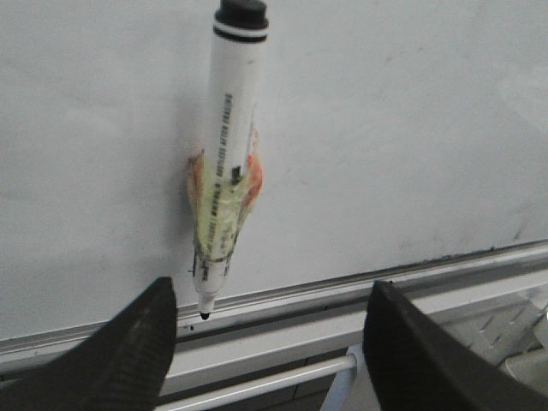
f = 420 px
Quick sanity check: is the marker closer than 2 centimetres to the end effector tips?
No.
